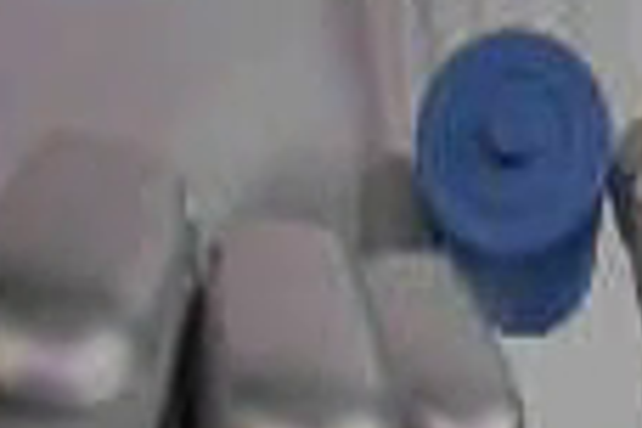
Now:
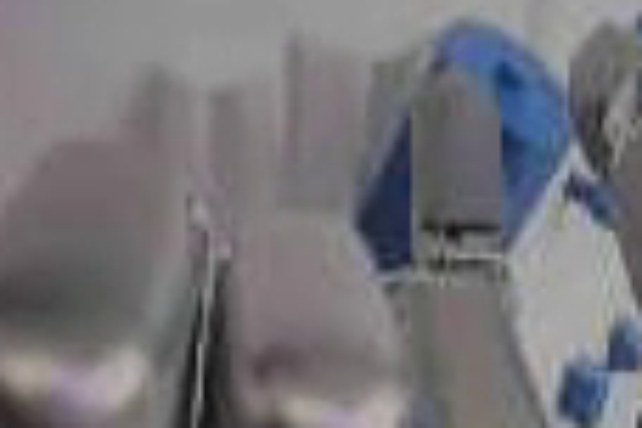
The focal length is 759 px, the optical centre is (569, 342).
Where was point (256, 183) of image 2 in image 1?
[441, 17]
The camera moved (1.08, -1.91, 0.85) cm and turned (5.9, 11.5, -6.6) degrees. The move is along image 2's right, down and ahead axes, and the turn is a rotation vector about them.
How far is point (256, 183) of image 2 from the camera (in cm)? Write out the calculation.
Match in image 1: (441, 17)
Lens distortion: too large to triangulate
Depth ~ 15.0 cm
